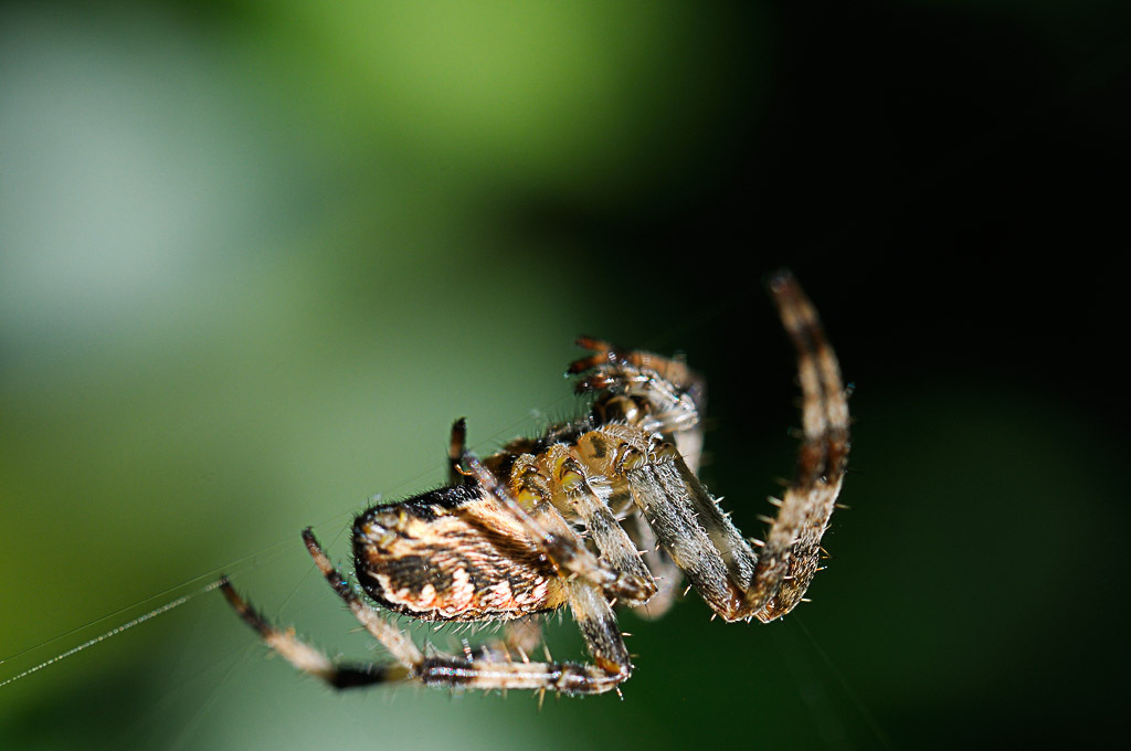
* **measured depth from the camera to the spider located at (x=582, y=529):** 3.6 cm
